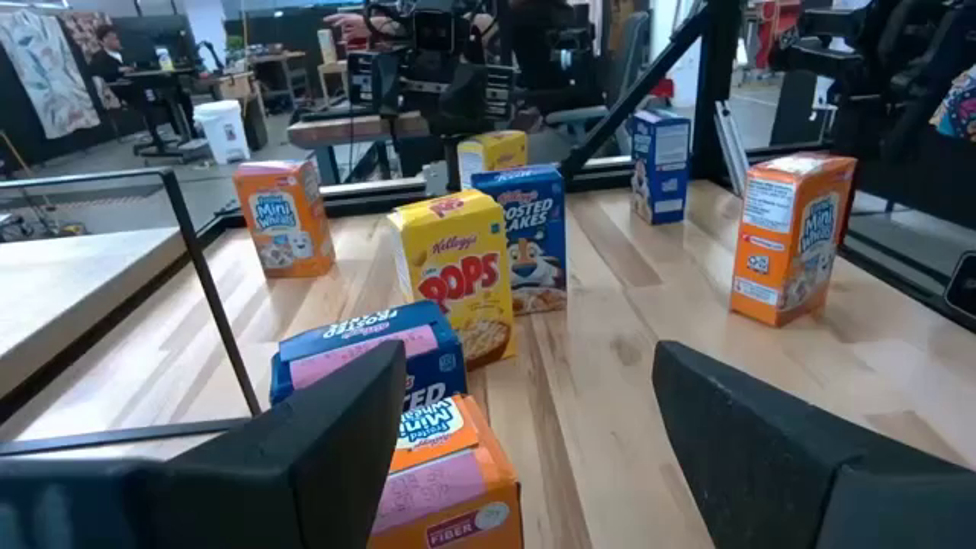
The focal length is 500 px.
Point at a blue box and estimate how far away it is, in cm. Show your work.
Position in the image: (659, 151)
Edges: (661, 110), (661, 223)
Size in pixels = 223 - 110 = 113 px
Real size: about 13.1 cm
Distance = focal length * real size / size in pixels = 500 * 13.1 / 113 = 58.0 cm
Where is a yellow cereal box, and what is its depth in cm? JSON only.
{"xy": [452, 258], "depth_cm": 33.7}
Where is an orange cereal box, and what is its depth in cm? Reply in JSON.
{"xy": [449, 502], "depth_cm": 15.2}
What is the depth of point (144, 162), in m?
4.79
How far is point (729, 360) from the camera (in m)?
0.36
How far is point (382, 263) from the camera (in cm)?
57.3
